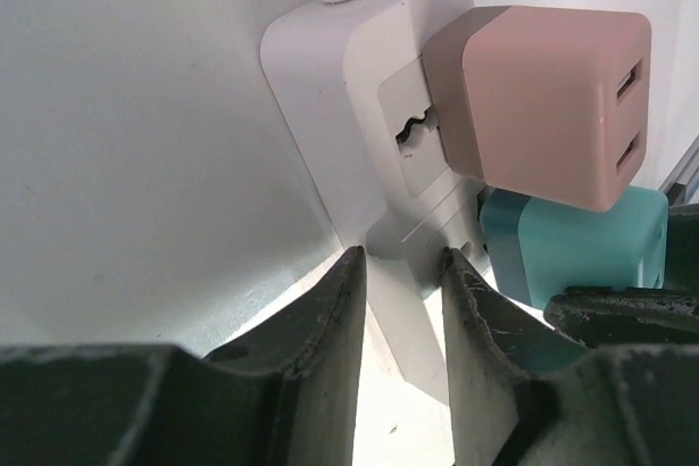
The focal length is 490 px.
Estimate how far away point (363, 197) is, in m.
0.129
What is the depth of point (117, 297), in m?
0.109
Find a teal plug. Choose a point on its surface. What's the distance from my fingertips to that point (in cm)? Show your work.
Where the fingertips would meet: at (403, 256), depth ≈ 14.9 cm
Teal plug: at (560, 247), depth ≈ 13.0 cm
Forward = object depth - fingertip depth = 13.0 - 14.9 = -1.9 cm
Right of the fingertips ≈ 4.2 cm
Down from the fingertips ≈ -0.5 cm
Total distance = sqrt(forward^2 + right^2 + down^2) = sqrt((-1.9)^2 + 4.2^2 + (-0.5)^2) = 4.6 cm
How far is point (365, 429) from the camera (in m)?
0.193
